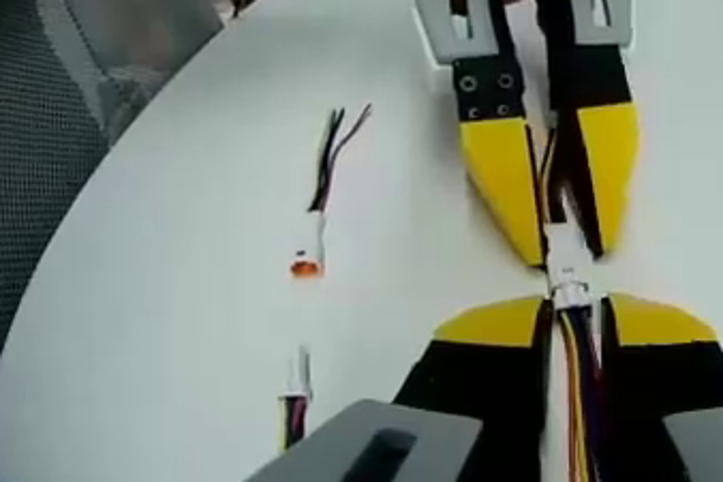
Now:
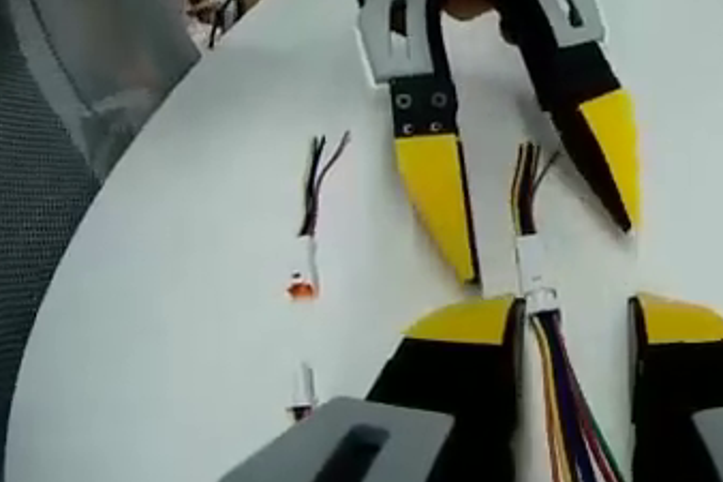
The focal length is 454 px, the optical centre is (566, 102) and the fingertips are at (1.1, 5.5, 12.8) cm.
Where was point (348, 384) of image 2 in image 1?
[351, 375]
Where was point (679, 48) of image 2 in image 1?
[717, 39]
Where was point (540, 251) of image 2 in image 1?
[570, 241]
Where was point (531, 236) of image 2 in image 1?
[561, 225]
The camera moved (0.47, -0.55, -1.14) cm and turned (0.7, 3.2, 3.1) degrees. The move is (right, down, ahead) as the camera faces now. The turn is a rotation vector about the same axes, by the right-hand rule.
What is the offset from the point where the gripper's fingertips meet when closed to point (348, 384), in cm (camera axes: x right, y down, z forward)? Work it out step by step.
In image 1: (351, 375)
Lens distortion: too large to triangulate
Depth ≈ 10.6 cm
Right of the camera ≈ -6.6 cm
Down from the camera ≈ 8.5 cm
From the fingertips = (right, down, depth) - fingertips = (-6.6, 8.5, 10.6) - (1.1, 5.5, 12.8) = (-7.7, 3.0, -2.2) cm
Between the fingers? no
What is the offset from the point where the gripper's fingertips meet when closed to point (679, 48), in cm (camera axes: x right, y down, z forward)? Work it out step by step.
In image 1: (717, 39)
Lens distortion: small
Corrected for the turn = (717, 39) rotated by (-0.7, -3.2, -3.1) degrees = (686, 38)
Parallax in y = 38 - 48 = -10 px
Pixels from centre = 38 - 102 = -64 px
Depth = (focal length * move down - pixels from centre * move ahead) / parallax = (454 * (-0.55) - (-64) * (-1.14)) / (-10) = (-249.7 - 72.96) / (-10) = -322.66 / (-10) = 32.3 cm
Right of the camera ≈ 8.3 cm
Down from the camera ≈ -4.0 cm
From the fingertips = (right, down, depth) - fingertips = (8.3, -4.0, 32.3) - (1.1, 5.5, 12.8) = (7.2, -9.5, 19.5) cm
Between the fingers? no
